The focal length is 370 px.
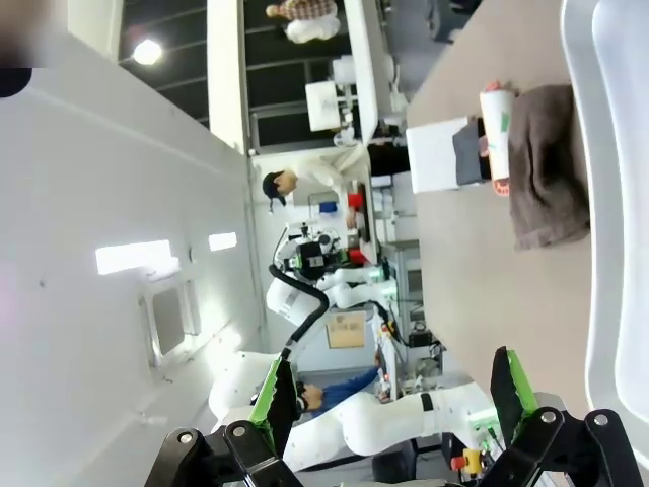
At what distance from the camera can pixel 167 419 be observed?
2.542 m

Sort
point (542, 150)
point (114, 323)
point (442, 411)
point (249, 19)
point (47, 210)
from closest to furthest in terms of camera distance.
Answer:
point (542, 150), point (442, 411), point (47, 210), point (114, 323), point (249, 19)

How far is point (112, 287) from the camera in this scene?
2228 mm

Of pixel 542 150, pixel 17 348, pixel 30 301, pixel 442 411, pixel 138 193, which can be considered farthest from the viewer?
pixel 138 193

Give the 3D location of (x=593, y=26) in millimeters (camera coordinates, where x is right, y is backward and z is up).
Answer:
(222, -195, 184)

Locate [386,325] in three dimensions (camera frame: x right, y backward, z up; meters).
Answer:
(0.454, -2.413, -0.471)

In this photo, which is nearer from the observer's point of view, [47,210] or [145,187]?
[47,210]

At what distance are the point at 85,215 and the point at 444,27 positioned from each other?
2428 millimetres

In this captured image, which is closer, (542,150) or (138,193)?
(542,150)

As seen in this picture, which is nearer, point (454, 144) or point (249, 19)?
point (454, 144)

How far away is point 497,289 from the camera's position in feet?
1.625

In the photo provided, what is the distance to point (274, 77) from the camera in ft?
19.689

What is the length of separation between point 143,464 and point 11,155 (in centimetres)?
212.0

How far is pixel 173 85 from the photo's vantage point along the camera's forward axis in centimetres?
541.1

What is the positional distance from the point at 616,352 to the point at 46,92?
2468mm

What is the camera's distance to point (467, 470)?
0.808m

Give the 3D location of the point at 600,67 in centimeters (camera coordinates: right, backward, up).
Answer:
(22.5, -20.5, 14.9)

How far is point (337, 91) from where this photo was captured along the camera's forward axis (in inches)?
198.69

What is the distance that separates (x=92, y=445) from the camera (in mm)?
1666

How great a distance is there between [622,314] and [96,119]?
2783mm

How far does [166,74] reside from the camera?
17.519 ft

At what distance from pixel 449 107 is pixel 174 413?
3.019 meters

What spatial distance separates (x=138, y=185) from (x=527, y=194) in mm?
2940
